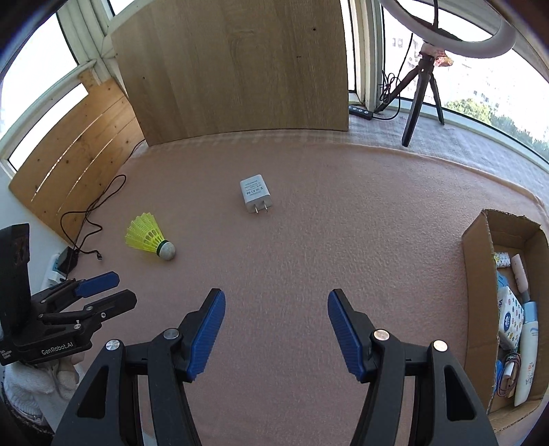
**Question:** What distance separates the surface at 368,125 from the camera in centimeters?
**Answer:** 36.0 centimetres

**Question:** Report the depth value at the surface at 222,387. Answer in centimeters.
**Answer:** 18.5 centimetres

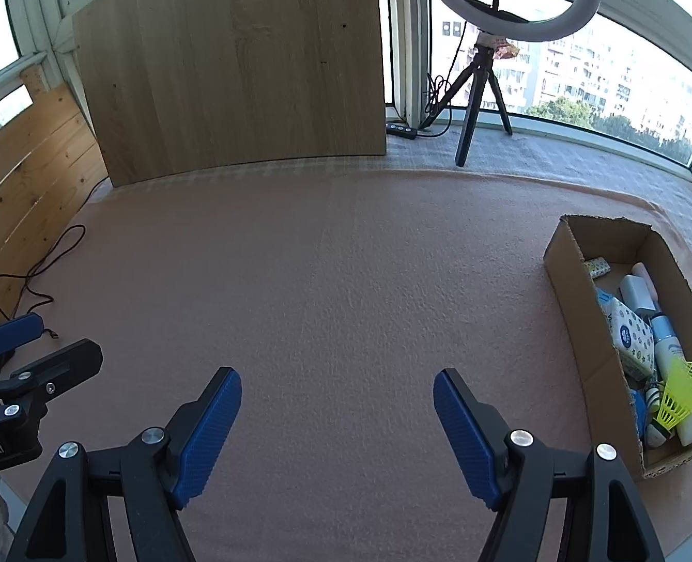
**Question:** What distance separates the surface at 578,425 from the camera in centimeters?
**Answer:** 19.8 centimetres

**Question:** Report the depth value at the surface at 461,427. Answer in centimeters.
**Answer:** 8.3 centimetres

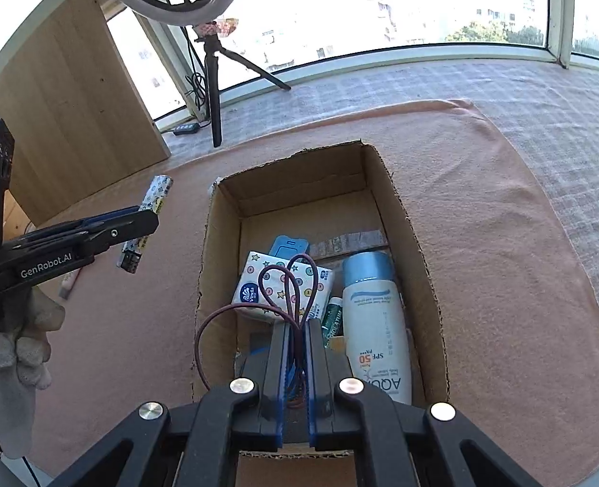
**Question:** What distance separates the surface at 74,394 from the camera in centimeters?
**Answer:** 27.1 centimetres

**Question:** Report the depth value at the surface at 270,249. Answer in centimeters.
**Answer:** 30.7 centimetres

